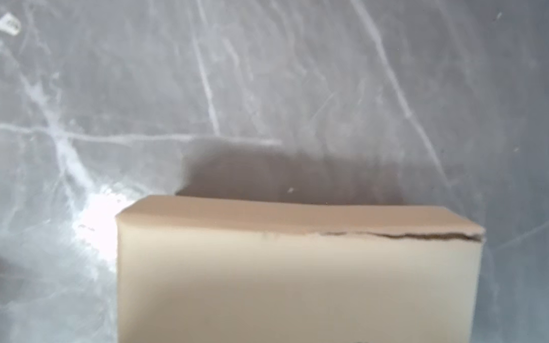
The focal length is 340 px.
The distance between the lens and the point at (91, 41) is 11.0 cm.
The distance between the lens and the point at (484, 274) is 11.6 cm.
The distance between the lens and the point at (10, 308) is 12.2 cm.
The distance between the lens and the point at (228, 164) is 11.4 cm.
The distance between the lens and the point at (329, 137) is 11.2 cm.
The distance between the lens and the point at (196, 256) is 7.9 cm.
